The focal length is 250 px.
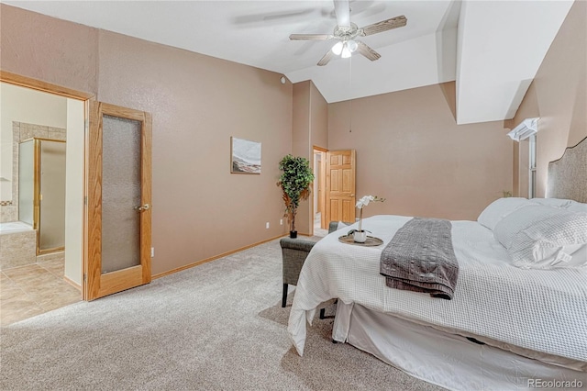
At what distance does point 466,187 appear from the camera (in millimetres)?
4816

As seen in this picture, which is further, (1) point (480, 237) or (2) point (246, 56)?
(2) point (246, 56)

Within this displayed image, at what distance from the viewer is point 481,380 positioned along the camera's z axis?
1.47 meters

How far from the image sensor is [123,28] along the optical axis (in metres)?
2.68

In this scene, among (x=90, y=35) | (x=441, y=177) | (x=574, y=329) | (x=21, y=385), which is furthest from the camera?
(x=441, y=177)

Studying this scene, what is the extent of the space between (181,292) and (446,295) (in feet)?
8.40

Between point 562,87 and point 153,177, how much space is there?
445 cm

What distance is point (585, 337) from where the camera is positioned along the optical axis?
3.84 feet

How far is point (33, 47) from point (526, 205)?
174 inches

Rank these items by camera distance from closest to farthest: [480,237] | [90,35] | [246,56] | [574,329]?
[574,329]
[480,237]
[90,35]
[246,56]

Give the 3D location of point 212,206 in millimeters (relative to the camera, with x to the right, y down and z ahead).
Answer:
(-1260, 178, 3922)

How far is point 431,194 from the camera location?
511cm

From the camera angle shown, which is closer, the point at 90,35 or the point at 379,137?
the point at 90,35

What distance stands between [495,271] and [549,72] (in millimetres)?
2717

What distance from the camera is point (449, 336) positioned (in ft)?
5.10

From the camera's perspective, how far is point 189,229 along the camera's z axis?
358 cm

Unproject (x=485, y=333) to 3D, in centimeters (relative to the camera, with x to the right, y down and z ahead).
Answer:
(102, 73, 134)

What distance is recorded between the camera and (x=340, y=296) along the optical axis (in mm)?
1704

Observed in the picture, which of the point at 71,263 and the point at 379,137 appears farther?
the point at 379,137

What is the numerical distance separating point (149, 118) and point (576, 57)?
418 centimetres

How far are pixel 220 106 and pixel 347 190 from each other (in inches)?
133

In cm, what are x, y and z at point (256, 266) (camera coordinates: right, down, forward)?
(-54, 103, 364)

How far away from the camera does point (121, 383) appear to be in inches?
60.7
